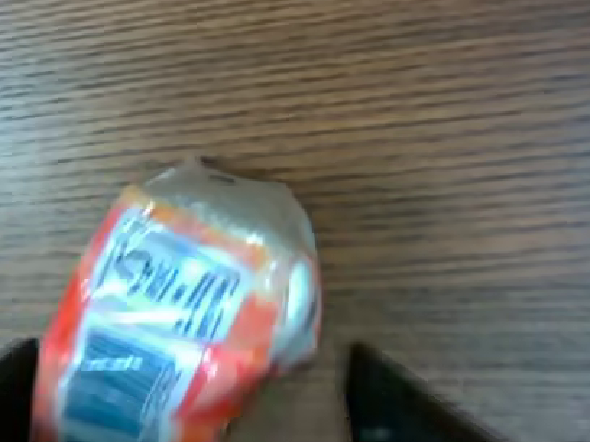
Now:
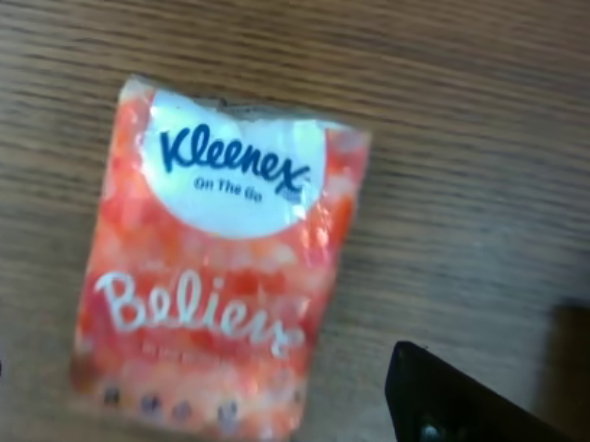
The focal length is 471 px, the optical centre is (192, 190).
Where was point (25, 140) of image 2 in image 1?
[73, 247]
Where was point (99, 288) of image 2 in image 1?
moved
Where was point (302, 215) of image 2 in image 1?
moved
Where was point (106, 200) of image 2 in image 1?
moved
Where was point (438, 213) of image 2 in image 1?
[572, 211]
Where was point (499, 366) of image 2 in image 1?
out of view
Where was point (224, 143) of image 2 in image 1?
moved
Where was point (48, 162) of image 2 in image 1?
hidden
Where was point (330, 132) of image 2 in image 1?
moved
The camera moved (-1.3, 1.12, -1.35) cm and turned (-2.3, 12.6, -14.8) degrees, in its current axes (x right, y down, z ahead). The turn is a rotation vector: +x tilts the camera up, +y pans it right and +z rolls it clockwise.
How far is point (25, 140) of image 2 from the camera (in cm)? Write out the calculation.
Same point in image 1: (73, 247)
Lens distortion: small
Corrected for the turn = (73, 247) rotated by (2.3, -12.6, 14.8) degrees = (-53, 183)
Disparity in x = -53 - 25 = -78 px
Pixels from centre = -53 - 192 = -245 px
Depth = (focal length × move right - pixels from centre × move ahead) / disparity = (471 × (-1.3) - (-245) × (-1.35)) / (-78) = (-612.3 - 330.75) / (-78) = -943.05 / (-78) = 12.1 cm
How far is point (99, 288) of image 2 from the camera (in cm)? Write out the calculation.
Same point in image 1: it moved, so can't triangulate
Estimated depth ≈ 9.6 cm
